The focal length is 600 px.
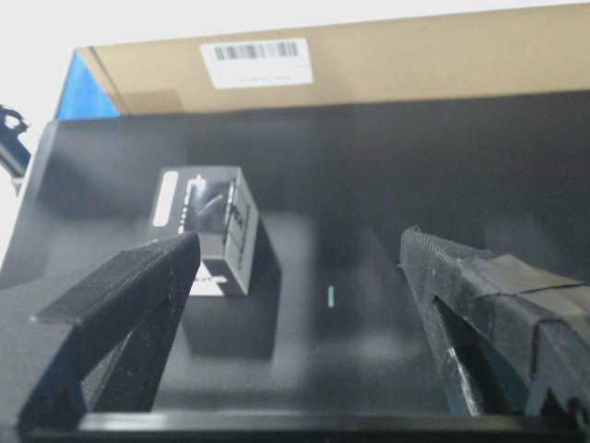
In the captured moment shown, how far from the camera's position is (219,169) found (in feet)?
1.105

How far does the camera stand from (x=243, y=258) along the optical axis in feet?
1.134

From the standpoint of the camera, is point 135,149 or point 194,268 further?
point 135,149

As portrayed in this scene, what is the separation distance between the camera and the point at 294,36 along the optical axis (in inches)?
14.42

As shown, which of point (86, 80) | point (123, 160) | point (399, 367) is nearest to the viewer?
point (399, 367)

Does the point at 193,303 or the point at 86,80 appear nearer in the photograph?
the point at 193,303

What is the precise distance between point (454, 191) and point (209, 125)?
0.177m

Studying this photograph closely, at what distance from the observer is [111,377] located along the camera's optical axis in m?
0.121

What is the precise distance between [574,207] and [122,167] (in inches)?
11.60

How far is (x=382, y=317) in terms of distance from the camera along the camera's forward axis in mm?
337

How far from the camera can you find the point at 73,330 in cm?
8.6

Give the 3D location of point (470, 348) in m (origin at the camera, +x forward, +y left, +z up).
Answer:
(0.127, -0.038, -0.025)

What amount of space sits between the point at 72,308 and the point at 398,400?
0.251 m

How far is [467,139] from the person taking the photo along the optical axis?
38.7cm

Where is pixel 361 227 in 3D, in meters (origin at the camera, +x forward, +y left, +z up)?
(0.367, -0.043, 0.002)

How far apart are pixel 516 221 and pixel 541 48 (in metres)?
0.107

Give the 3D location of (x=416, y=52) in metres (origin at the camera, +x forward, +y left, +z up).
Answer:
(0.373, -0.078, 0.111)

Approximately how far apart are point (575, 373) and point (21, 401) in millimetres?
75

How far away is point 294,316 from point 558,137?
20.2 centimetres

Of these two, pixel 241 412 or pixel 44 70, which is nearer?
pixel 241 412

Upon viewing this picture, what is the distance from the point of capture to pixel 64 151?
0.436 m

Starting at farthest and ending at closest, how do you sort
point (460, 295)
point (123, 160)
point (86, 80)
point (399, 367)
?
point (86, 80), point (123, 160), point (399, 367), point (460, 295)

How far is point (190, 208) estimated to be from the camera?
32.7 centimetres
